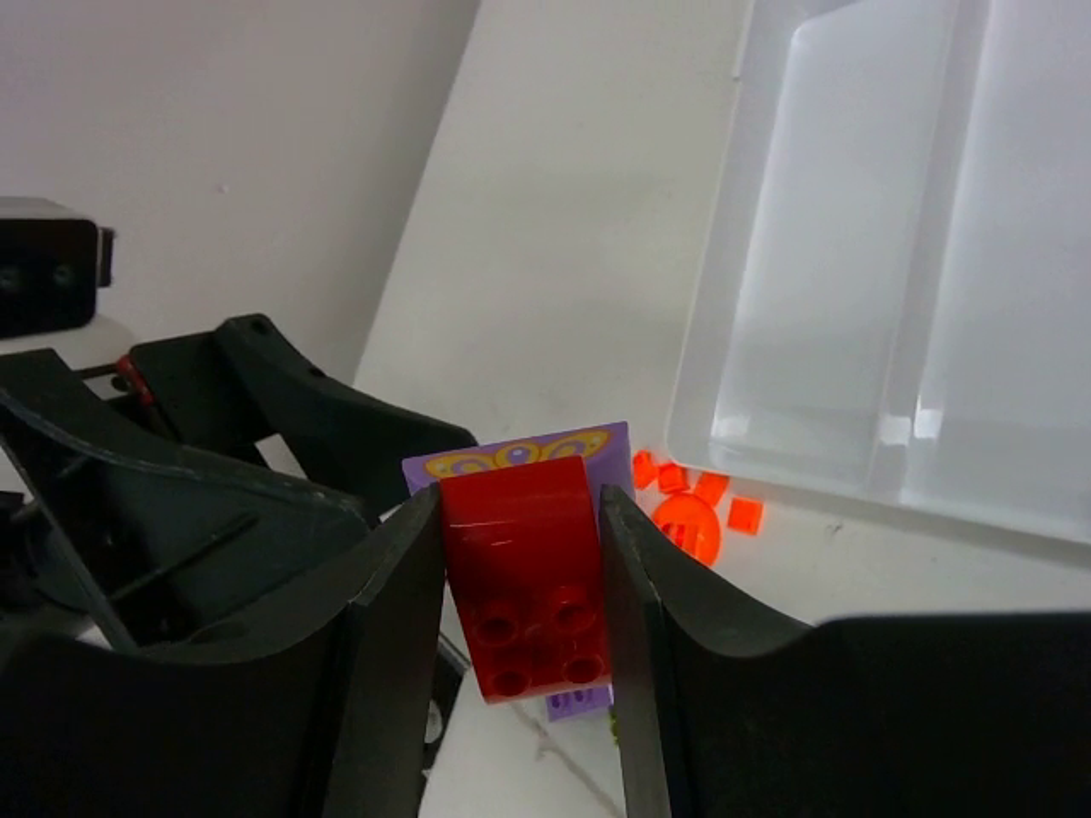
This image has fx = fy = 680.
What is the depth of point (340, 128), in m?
0.713
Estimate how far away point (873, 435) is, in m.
0.295
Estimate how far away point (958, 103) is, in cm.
29.6
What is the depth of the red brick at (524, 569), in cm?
14.9
